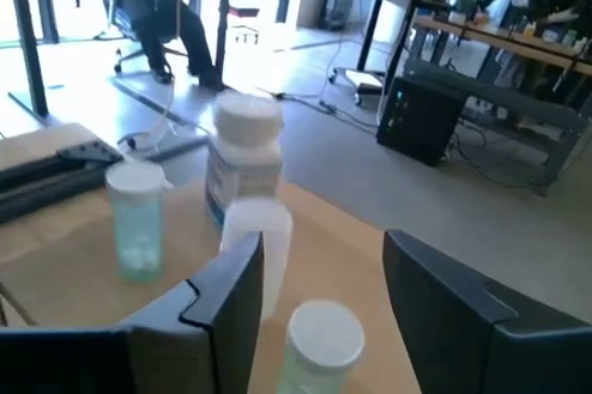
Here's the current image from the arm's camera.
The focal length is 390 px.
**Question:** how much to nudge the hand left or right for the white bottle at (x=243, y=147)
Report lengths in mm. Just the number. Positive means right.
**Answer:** -39

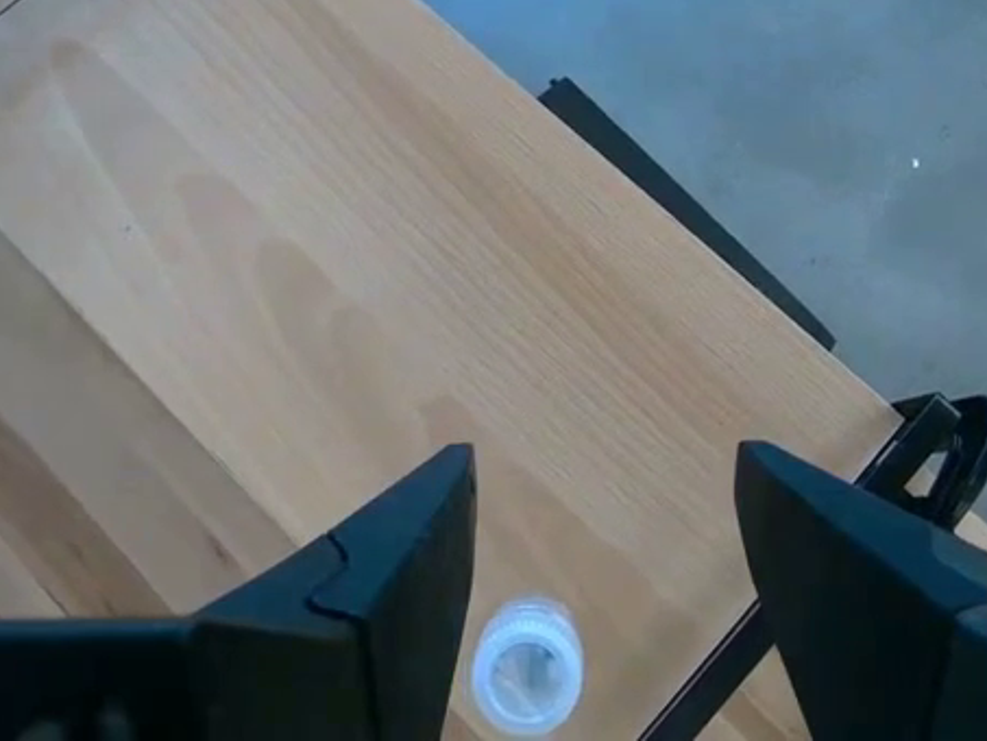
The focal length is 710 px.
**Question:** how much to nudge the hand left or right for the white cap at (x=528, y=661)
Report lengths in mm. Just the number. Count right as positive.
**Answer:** -17

